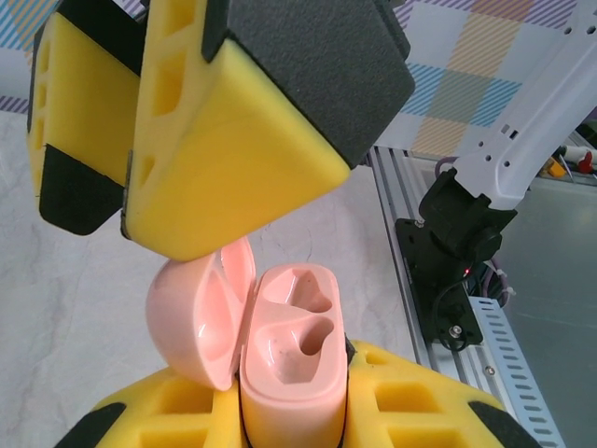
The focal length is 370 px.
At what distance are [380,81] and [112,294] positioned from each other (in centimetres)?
39.6

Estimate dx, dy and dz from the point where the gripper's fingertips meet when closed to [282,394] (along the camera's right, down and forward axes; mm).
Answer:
(-3, -7, -32)

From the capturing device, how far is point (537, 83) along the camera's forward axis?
0.319 m

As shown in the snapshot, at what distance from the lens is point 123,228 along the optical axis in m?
0.068

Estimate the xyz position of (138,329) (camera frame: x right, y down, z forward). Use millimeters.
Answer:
(-156, 105, 368)

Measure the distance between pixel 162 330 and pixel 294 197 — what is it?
0.109ft

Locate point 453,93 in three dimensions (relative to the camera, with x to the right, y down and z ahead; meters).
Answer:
(0.285, -0.233, 0.644)

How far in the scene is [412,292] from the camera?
1.504 ft

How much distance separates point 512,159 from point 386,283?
0.205 metres

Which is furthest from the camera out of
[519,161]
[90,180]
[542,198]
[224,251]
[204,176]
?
[542,198]

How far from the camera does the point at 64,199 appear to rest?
0.343 feet

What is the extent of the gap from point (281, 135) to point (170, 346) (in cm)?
4.1

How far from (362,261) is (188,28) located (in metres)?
0.450

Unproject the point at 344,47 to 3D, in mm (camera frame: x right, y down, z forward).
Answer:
(9, -31, 64)

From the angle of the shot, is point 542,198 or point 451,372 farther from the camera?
point 542,198

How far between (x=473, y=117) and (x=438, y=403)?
72.1 centimetres

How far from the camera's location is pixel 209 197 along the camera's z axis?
0.063 m

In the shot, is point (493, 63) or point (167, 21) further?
point (493, 63)

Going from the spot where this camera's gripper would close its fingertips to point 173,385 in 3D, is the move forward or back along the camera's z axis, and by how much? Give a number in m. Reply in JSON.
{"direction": "back", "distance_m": 0.023}

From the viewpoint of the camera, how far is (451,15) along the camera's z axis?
1.834 ft

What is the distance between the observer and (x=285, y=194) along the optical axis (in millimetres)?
67

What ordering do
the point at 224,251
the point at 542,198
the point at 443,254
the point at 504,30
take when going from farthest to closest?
the point at 542,198 > the point at 504,30 > the point at 443,254 > the point at 224,251

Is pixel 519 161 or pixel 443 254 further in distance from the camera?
pixel 443 254

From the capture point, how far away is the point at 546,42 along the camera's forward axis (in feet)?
1.914

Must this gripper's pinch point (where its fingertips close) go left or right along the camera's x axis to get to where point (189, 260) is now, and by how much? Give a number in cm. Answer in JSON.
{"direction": "left", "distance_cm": 2.1}

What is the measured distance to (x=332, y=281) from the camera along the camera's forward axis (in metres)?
0.089

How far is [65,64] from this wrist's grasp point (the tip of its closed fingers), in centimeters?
10.5
